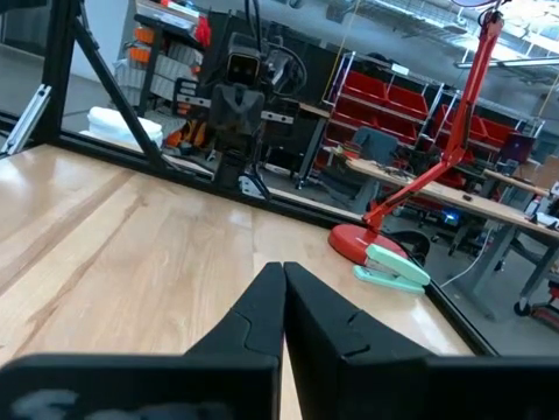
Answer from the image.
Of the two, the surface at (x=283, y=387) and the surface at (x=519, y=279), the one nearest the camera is the surface at (x=283, y=387).
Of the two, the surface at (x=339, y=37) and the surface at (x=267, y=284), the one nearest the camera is the surface at (x=267, y=284).
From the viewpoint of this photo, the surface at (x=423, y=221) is 4.32 m away.
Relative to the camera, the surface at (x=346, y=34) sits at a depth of 4.57 m.
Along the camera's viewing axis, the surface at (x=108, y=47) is 4.55 m out.
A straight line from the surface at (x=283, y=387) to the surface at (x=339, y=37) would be 4.83 m long.
